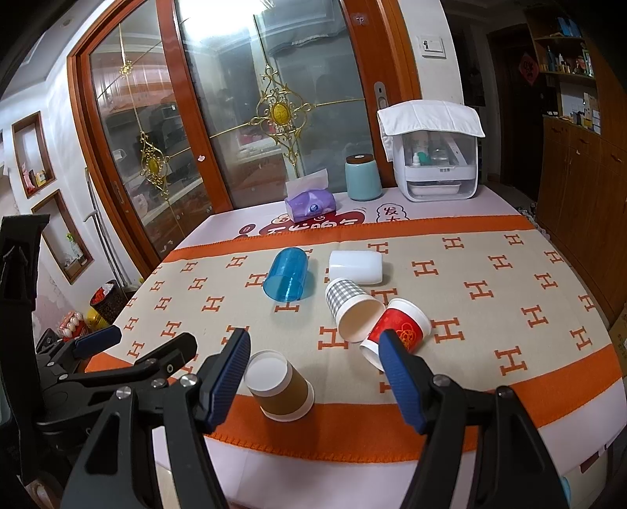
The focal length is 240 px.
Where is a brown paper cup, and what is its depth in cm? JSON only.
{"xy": [280, 386], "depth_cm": 22.0}
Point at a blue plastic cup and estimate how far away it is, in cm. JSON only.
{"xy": [286, 275], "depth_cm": 40.5}
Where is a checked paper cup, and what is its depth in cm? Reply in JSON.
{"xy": [353, 309], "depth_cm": 30.4}
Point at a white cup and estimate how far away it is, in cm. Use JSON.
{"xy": [356, 267], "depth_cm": 39.6}
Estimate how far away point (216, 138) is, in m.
0.776
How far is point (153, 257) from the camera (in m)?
1.246
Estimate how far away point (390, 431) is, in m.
0.218
